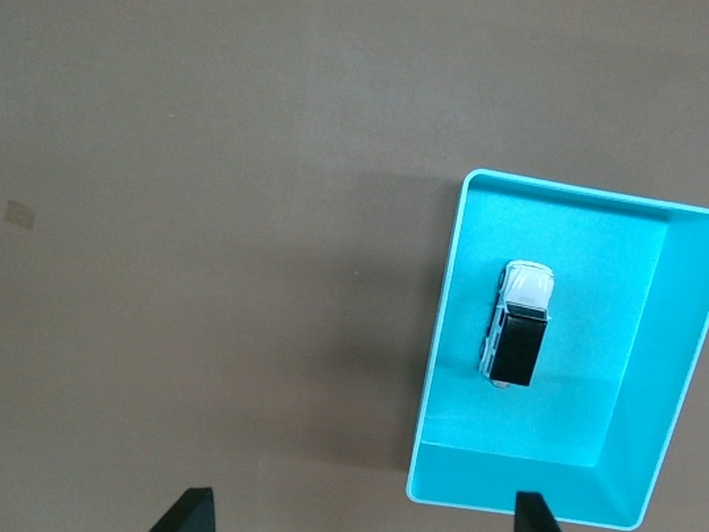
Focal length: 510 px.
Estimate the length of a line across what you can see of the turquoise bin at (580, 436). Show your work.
True size ≈ 25.1 cm
Edges: (435, 332), (691, 378)
Size in pixels = sqrt((691 - 435)^2 + (378 - 332)^2) = 260 px
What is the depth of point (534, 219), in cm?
52.7
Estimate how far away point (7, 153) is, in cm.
50.8
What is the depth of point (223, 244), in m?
0.533
